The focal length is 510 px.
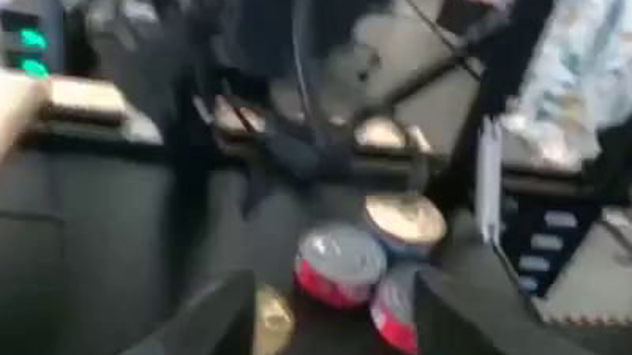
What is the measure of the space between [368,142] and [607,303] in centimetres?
157.0

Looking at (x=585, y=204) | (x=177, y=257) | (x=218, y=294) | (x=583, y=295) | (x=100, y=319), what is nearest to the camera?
(x=218, y=294)

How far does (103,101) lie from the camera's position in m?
0.700

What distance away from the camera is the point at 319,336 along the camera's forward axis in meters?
0.445

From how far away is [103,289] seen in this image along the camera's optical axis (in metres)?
0.438

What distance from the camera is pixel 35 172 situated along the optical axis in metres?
0.553

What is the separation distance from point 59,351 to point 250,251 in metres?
0.201

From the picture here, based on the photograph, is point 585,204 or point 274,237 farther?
point 585,204

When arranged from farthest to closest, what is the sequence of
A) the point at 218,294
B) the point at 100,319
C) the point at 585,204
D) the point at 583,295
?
1. the point at 583,295
2. the point at 585,204
3. the point at 100,319
4. the point at 218,294

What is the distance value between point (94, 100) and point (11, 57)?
61.47 inches

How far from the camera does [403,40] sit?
3759mm

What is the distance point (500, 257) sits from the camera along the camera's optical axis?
597 mm

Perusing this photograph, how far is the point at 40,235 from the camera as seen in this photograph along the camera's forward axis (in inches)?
18.70

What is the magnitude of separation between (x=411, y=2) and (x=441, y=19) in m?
0.560

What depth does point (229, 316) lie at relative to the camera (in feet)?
0.258

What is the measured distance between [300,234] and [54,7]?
1424mm

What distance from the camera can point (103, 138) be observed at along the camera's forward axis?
2.030 feet

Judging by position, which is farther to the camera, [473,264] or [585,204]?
[585,204]

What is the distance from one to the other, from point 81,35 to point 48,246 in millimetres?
1675

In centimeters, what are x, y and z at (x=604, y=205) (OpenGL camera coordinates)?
(41.4, -4.2, -74.9)

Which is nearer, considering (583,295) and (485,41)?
(485,41)

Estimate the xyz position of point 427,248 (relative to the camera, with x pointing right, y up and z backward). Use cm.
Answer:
(11.5, -7.4, -53.5)

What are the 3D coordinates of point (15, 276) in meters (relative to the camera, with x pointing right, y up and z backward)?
(-0.263, -0.087, -0.429)
